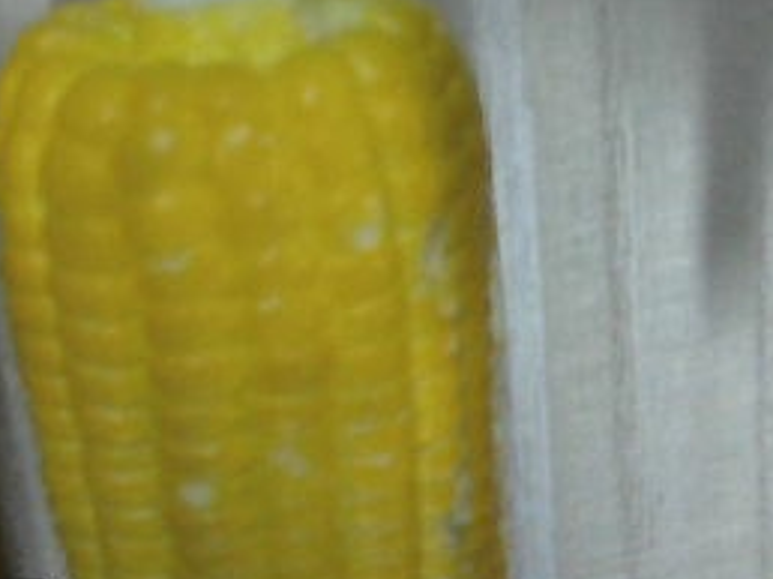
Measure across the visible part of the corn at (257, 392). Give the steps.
Real size: about 4.7 cm
Endpoints: (29, 403), (496, 382)
Apparent size = sqrt((496 - 29)^2 + (403 - 382)^2) = 467 px
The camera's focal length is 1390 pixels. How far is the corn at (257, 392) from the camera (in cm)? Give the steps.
Depth = focal length * real size / apparent size = 1390 * 4.7 / 467 = 14.0 cm
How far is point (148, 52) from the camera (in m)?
0.129
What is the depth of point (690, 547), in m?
0.203
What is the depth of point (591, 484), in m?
0.198
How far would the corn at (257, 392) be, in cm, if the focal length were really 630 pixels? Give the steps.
Depth = focal length * real size / apparent size = 630 * 4.7 / 467 = 6.3 cm
